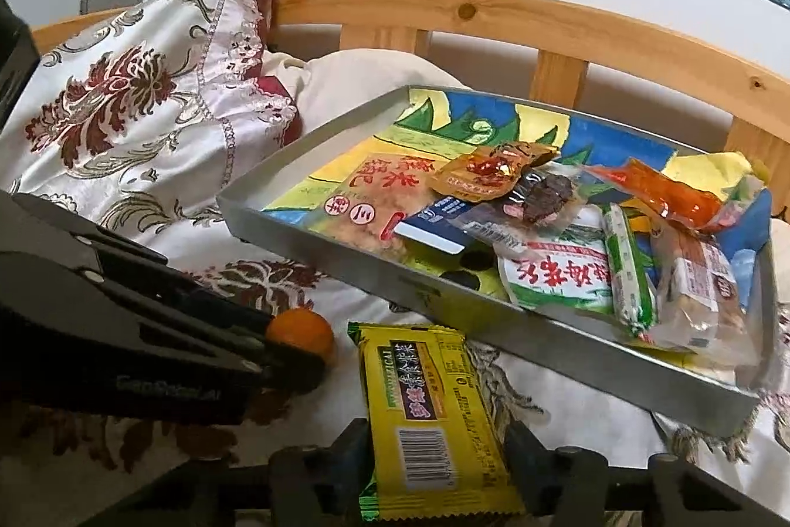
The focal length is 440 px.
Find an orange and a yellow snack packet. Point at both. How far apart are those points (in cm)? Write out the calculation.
Orange: at (298, 327), depth ≈ 19.1 cm
Yellow snack packet: at (438, 462), depth ≈ 13.5 cm
Difference across the image ≈ 7.6 cm
Depth difference = 19.1 − 13.5 = 5.6 cm
Total distance = √(difference across the image² + depth difference²) = √(7.6² + 5.6²) = 9.4 cm
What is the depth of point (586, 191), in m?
0.274
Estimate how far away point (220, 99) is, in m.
0.356
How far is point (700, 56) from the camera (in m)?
0.269
